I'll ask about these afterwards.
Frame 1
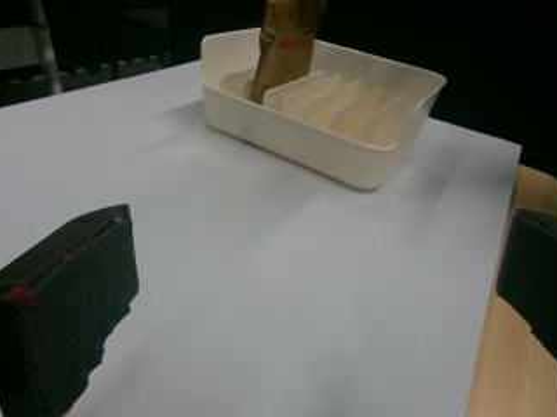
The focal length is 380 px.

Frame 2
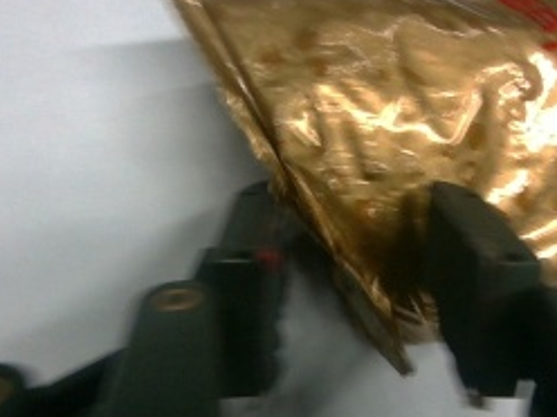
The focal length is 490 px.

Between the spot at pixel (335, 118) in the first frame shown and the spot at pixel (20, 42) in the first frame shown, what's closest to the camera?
The spot at pixel (335, 118) in the first frame shown
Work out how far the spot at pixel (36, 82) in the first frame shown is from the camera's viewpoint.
About 2067 mm
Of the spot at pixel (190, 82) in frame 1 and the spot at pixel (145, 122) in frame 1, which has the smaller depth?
The spot at pixel (145, 122) in frame 1
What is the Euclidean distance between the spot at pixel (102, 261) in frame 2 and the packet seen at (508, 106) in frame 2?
About 88 mm
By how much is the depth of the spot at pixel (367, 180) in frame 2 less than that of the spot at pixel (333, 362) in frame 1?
125 mm
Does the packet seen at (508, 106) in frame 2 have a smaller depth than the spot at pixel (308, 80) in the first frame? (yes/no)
Yes
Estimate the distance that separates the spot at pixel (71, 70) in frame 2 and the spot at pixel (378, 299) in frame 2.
About 95 mm
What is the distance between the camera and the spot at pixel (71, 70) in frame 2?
About 125 mm
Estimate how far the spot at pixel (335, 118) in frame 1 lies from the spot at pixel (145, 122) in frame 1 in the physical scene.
About 215 mm
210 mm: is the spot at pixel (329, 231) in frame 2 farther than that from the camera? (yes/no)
No
